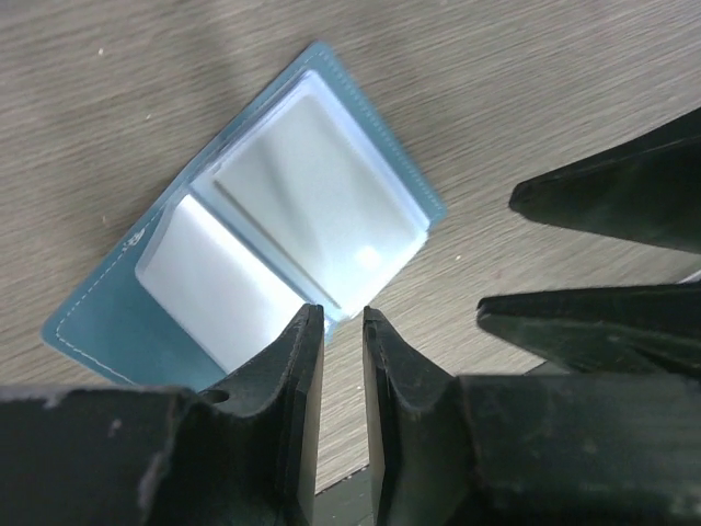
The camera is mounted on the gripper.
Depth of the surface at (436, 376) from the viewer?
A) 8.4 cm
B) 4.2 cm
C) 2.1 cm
A)
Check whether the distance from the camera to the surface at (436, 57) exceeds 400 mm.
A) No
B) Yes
A)
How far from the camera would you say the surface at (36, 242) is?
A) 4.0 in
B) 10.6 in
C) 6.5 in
C)
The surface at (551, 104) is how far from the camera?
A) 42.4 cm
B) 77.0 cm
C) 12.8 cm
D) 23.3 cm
D)
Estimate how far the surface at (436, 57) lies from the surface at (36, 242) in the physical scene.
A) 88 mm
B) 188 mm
B)
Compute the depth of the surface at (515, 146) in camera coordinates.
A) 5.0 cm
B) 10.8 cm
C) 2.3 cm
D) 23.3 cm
D)
